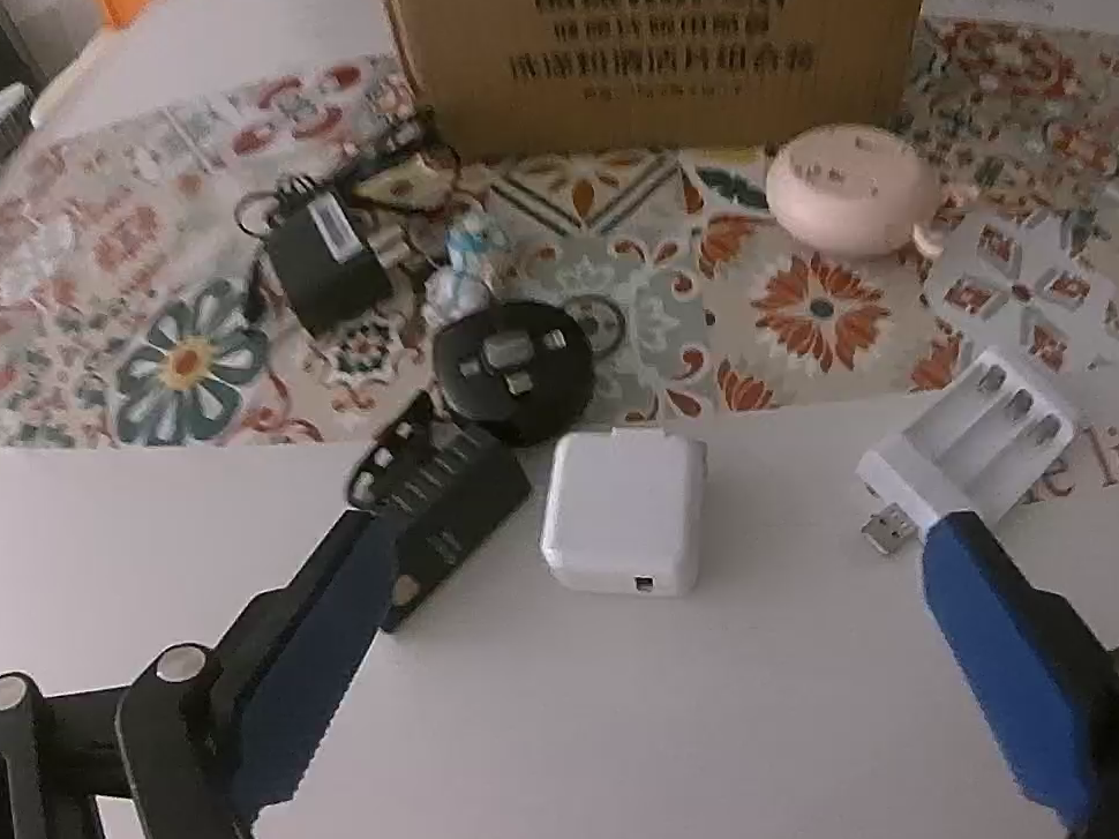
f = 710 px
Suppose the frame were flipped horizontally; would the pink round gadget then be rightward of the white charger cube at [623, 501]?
No.
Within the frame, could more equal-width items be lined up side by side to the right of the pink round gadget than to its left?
No.
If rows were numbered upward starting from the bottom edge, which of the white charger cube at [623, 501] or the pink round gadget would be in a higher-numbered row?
The pink round gadget.
